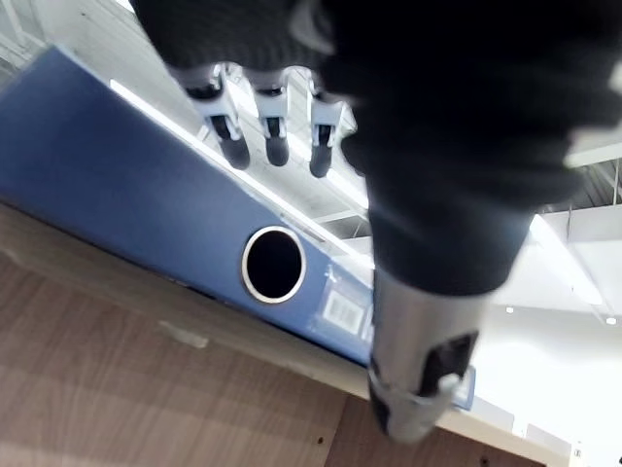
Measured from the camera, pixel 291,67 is 0.071 metres away.
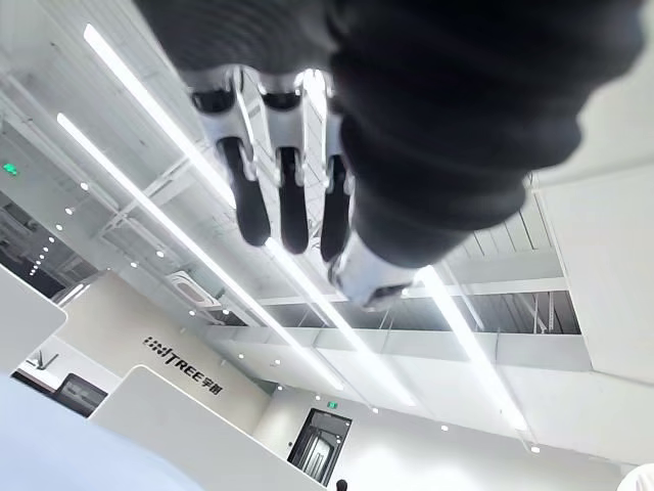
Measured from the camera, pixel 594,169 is 1.410 metres away.
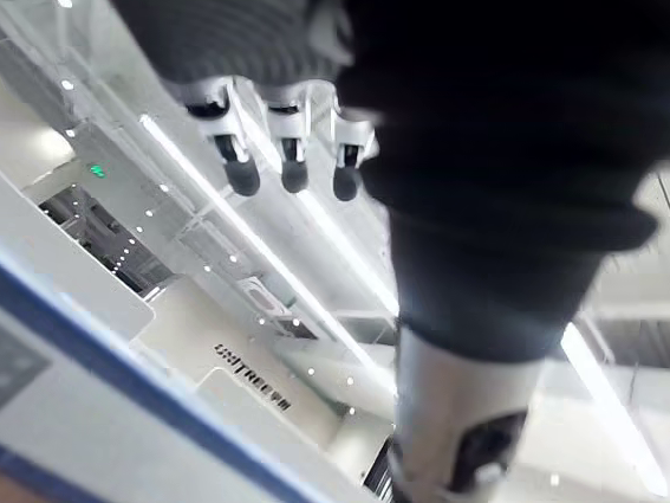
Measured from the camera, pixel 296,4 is 0.047 metres away.
